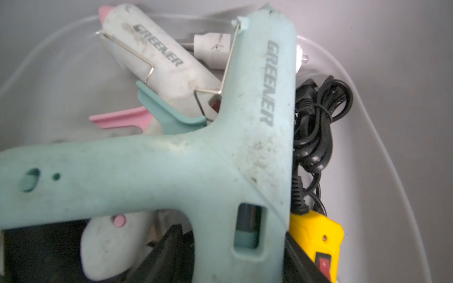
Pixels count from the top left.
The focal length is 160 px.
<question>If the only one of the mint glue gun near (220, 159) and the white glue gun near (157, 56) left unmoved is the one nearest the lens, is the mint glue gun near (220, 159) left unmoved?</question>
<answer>yes</answer>
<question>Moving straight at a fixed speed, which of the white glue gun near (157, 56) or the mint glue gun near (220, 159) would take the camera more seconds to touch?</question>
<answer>the white glue gun</answer>
